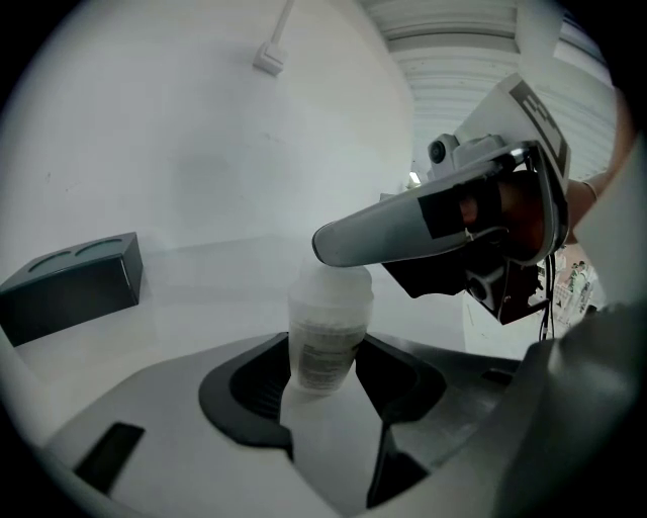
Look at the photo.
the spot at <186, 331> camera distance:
11.5 cm
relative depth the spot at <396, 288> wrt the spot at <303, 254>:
-11.2 cm
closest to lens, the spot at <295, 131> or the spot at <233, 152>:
the spot at <233, 152>
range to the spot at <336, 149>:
58.4 cm
